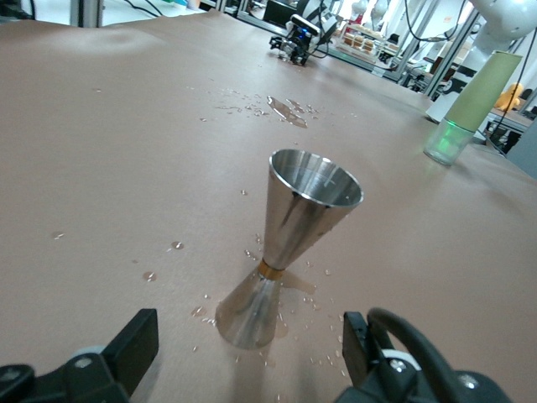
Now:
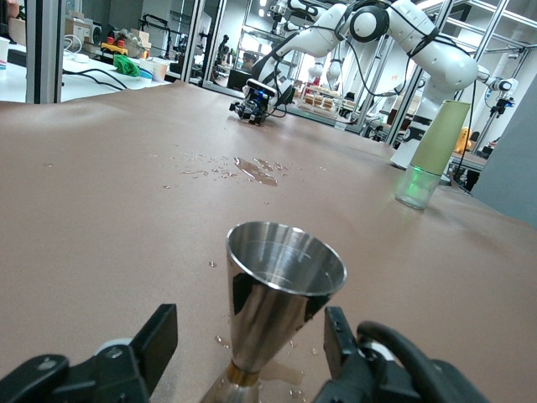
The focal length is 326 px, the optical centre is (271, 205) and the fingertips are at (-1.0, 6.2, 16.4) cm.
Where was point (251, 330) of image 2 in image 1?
[281, 232]
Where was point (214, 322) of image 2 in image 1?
[244, 239]
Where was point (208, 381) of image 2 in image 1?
[238, 281]
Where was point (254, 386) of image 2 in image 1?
[278, 282]
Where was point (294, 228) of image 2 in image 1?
[323, 159]
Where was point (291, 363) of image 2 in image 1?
[306, 278]
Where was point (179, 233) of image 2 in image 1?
[214, 163]
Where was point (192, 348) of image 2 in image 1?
[226, 255]
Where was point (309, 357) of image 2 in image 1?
[322, 276]
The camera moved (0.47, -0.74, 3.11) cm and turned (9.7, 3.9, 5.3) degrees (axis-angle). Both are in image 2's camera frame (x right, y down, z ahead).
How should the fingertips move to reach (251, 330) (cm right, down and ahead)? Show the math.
In image 1: (281, 232)
Lens distortion: small
With the camera's turn undone = (281, 232) rotated by (-9.7, -3.9, -5.3) degrees = (264, 289)
Parallax in y = 289 - 330 = -41 px
Pixels from centre = 289 - 205 = 84 px
Depth = (focal length * move down - pixels from centre * move ahead) / parallax = (326 * (-0.74) - 84 * 3.11) / (-41) = (-241.24 - 261.24) / (-41) = -502.48 / (-41) = 12.3 cm
Right of the camera = (x - centre x) * depth / focal length = (251 - 271) * 12.3 / 326 = -0.8 cm
Down from the camera = (y - centre y) * depth / focal length = (330 - 205) * 12.3 / 326 = 4.7 cm
From the fingertips = (right, down, depth) - fingertips = (-0.8, 4.7, 12.3) - (-1.0, 6.2, 16.4) = (0.2, -1.5, -4.1) cm
If I closed now, would that point be between the fingertips? no
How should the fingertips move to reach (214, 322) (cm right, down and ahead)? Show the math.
In image 1: (244, 239)
Lens distortion: small
With the camera's turn undone = (244, 239) rotated by (-9.7, -3.9, -5.3) degrees = (226, 300)
Parallax in y = 300 - 322 = -22 px
Pixels from centre = 300 - 205 = 95 px
Depth = (focal length * move down - pixels from centre * move ahead) / parallax = (326 * (-0.74) - 95 * 3.11) / (-22) = (-241.24 - 295.45) / (-22) = -536.69 / (-22) = 24.4 cm
Right of the camera = (x - centre x) * depth / focal length = (214 - 271) * 24.4 / 326 = -4.3 cm
Down from the camera = (y - centre y) * depth / focal length = (322 - 205) * 24.4 / 326 = 8.8 cm
From the fingertips = (right, down, depth) - fingertips = (-4.3, 8.8, 24.4) - (-1.0, 6.2, 16.4) = (-3.3, 2.6, 8.0) cm
If I closed now, would that point be between the fingertips? no
